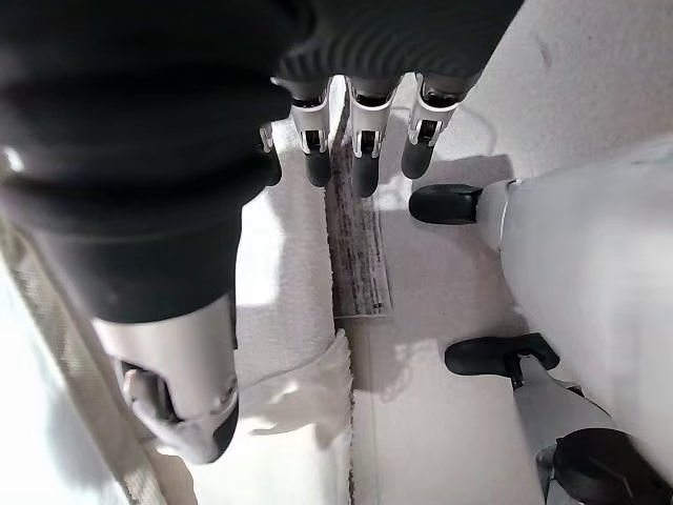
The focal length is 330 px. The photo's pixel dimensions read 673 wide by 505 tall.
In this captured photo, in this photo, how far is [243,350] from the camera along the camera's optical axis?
1.473 feet

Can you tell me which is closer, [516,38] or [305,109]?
[305,109]

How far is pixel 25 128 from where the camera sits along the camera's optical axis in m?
0.086

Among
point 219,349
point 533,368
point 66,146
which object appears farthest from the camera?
point 533,368

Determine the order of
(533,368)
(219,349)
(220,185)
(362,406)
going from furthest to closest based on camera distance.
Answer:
(362,406) → (533,368) → (219,349) → (220,185)

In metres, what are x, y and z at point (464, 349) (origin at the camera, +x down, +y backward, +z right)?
(0.157, -0.637, 0.276)

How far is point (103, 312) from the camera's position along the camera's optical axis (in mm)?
135

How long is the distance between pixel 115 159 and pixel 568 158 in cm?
72.2

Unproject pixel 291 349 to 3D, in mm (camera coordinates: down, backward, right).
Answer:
(116, -468, -40)

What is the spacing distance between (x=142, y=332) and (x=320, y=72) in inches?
5.11

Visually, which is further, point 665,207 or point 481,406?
point 481,406

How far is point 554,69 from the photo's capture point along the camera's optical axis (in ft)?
1.825

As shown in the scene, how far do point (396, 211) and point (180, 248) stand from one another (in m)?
0.549

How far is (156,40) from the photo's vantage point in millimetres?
59

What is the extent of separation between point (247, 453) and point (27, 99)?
19.80 inches

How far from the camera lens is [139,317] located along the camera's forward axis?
0.137 meters

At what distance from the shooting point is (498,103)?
0.573m

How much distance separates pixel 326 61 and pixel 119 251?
102 mm

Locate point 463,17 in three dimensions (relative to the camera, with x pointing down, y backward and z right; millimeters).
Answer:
(-86, -114, 49)

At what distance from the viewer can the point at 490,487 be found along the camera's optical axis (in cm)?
73.7

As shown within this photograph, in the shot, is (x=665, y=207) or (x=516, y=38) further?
(x=516, y=38)

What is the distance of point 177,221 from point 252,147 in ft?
0.127

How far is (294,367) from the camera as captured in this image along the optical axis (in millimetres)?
472
